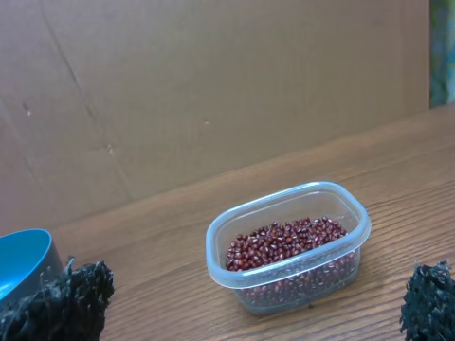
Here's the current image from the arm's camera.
Relative to my fingers, the blue bowl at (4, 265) is on my left.
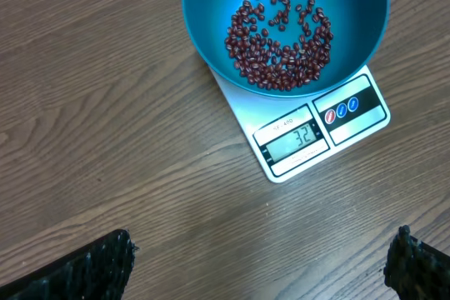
Relative to my fingers, the blue bowl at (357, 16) is on my right.
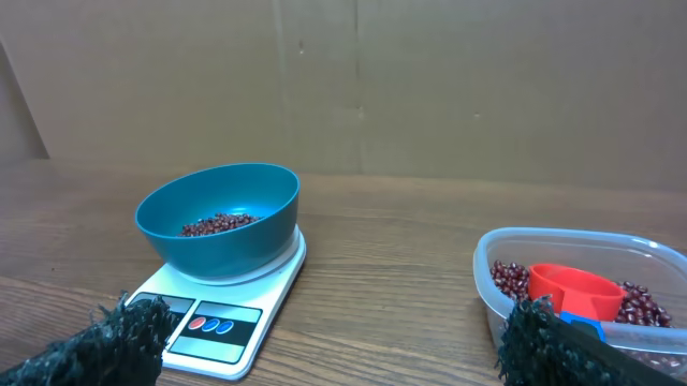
Relative to my fingers, the blue bowl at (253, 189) is on my left.
